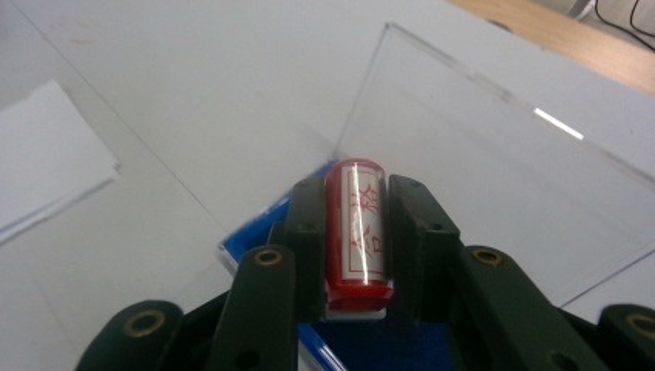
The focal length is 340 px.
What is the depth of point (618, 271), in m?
0.19
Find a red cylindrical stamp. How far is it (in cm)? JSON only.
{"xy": [360, 289], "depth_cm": 8.9}
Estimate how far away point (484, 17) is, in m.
0.34
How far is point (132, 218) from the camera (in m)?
0.20
